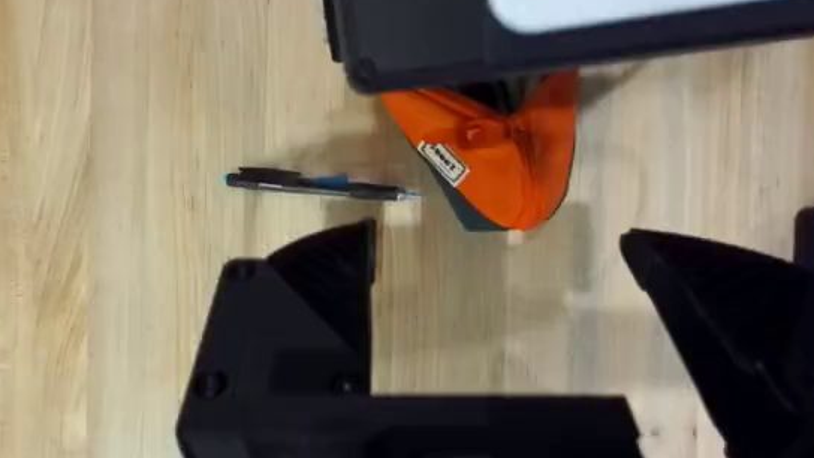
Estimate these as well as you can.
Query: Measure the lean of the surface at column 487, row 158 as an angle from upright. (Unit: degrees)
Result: 38 deg
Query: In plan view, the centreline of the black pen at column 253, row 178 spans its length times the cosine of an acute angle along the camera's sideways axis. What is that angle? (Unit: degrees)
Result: 5 deg
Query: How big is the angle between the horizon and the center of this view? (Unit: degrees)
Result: 86 deg
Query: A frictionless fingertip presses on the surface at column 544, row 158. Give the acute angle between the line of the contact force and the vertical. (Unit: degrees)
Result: 43 deg
